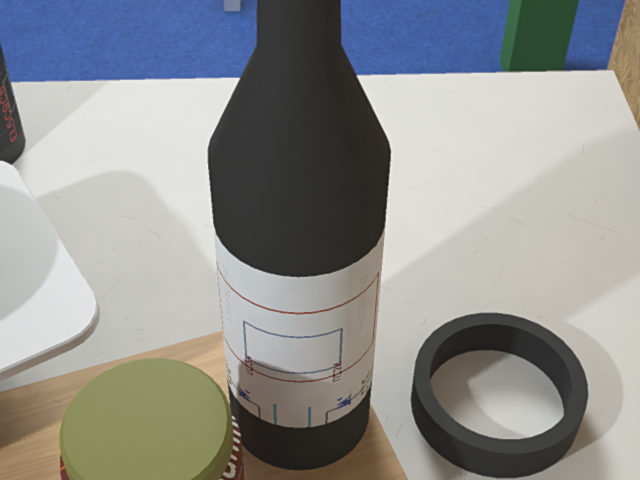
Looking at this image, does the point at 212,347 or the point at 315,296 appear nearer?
the point at 315,296

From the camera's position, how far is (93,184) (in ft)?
2.183

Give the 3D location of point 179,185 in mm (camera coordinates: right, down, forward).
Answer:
(-95, -37, 666)

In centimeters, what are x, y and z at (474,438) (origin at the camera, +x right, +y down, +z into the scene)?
(7.9, 10.1, 50.0)

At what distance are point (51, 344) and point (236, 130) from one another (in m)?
0.161

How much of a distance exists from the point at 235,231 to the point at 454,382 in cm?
20.7

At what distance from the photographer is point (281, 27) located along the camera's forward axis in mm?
347

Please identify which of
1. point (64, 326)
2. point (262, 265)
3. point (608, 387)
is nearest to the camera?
point (262, 265)

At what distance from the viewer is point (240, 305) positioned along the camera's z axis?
1.421ft

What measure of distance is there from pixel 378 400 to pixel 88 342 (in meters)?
0.171

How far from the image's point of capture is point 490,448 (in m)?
0.496

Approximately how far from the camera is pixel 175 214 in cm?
64.6

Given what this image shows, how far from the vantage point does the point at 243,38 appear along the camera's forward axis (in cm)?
239.8

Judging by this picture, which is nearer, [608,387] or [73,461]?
[73,461]

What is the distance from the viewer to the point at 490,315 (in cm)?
55.8

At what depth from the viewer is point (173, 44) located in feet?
7.797

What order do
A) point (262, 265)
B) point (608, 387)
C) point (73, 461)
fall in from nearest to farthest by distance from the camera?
point (73, 461) → point (262, 265) → point (608, 387)

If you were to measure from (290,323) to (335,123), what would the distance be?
0.328 ft

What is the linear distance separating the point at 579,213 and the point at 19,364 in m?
0.374

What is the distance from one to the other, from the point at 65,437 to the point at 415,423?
216 millimetres

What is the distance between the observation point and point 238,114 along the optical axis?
14.86 inches

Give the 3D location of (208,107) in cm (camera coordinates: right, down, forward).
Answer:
(-8.2, -9.8, 72.6)

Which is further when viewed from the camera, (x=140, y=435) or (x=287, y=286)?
(x=287, y=286)
